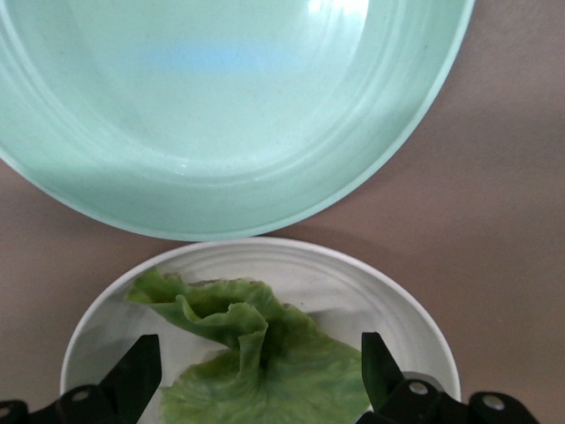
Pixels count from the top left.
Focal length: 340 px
If you stretched a string from the beige plate at column 371, row 283 straight to the green lettuce leaf at column 265, row 362, how long would it be? (in millimeters) Format: JSON
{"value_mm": 65}
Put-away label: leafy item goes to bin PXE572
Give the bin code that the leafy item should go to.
The leafy item should go to bin PXE572.
How far does the green lettuce leaf at column 265, row 362 lie from the point of view of this shot? (in millimeters) Format: JSON
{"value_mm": 166}
Is the beige plate at column 371, row 283 at less than 100 millimetres from the camera? Format: JSON
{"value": false}
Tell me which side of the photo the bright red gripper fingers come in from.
The bottom, but they're black, not red
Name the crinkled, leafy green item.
It is a lettuce leaf.
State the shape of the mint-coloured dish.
Round
